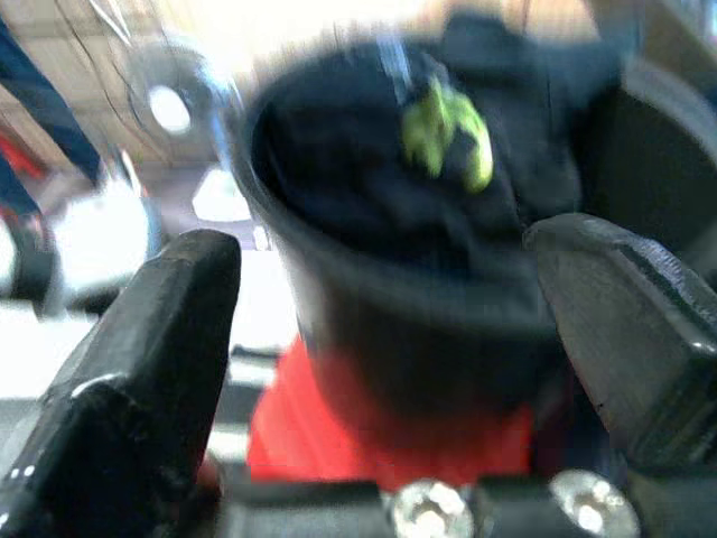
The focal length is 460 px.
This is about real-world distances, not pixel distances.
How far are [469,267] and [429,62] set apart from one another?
14.8 cm

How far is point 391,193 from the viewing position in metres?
0.316

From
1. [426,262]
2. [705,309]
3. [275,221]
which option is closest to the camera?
[705,309]

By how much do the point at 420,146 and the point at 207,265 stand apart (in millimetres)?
260

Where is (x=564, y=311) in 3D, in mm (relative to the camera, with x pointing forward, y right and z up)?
(91, 42, -10)

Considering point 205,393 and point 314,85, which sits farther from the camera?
point 314,85

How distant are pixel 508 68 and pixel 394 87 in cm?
8.0

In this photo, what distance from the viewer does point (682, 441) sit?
0.064m

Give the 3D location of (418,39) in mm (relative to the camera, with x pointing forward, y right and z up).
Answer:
(327, 43, 162)

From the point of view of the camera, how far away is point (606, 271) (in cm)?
7.6

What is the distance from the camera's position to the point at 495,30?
316mm

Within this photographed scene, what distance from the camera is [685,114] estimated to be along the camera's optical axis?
26.3cm

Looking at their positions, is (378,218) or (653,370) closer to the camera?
(653,370)

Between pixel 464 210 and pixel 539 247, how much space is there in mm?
224

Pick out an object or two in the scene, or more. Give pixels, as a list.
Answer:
- bucket (392, 304)

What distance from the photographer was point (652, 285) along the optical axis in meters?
0.067

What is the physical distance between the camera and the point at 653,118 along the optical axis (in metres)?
0.278

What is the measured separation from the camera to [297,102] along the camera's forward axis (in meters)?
0.311
